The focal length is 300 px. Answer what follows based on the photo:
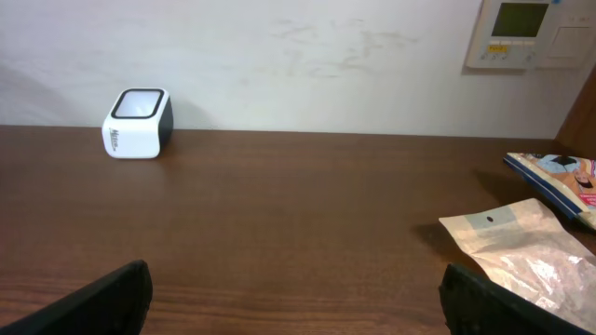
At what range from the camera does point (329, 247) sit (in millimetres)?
343

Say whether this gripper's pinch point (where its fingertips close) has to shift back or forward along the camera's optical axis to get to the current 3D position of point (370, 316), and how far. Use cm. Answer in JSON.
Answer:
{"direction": "forward", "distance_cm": 17.5}

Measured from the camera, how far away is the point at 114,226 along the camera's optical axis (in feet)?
1.19

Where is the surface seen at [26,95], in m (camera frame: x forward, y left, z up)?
(0.600, 0.539, 0.142)

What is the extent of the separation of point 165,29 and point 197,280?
1.507 ft

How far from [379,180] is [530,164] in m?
0.20

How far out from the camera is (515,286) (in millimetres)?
294

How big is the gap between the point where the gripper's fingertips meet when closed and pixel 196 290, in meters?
0.23

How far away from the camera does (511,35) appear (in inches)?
21.11

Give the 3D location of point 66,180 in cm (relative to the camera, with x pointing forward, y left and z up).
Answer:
(44.9, 34.3, -2.2)

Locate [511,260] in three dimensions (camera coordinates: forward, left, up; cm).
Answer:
(31.5, -22.8, -9.9)

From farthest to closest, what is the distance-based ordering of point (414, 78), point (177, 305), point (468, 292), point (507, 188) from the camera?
point (414, 78) > point (507, 188) > point (177, 305) > point (468, 292)

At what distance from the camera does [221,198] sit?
422mm

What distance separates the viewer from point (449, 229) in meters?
0.35

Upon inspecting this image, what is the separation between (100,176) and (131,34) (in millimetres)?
270

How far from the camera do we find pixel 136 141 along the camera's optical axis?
496 mm

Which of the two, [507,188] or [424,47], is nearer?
[507,188]

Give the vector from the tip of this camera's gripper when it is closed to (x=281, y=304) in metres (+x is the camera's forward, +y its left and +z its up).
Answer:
(0.184, 0.012, -0.093)

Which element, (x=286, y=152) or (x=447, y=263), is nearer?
(x=447, y=263)

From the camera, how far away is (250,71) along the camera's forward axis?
58.1 centimetres

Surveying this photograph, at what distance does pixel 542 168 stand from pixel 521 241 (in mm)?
112

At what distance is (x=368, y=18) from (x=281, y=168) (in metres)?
0.31

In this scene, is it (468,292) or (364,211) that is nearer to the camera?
(468,292)

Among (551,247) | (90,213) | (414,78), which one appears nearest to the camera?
(551,247)

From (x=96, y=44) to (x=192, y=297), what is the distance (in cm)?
51.9

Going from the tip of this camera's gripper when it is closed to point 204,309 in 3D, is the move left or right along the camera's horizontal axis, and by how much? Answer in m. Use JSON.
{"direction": "left", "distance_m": 0.082}

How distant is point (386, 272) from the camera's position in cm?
31.5
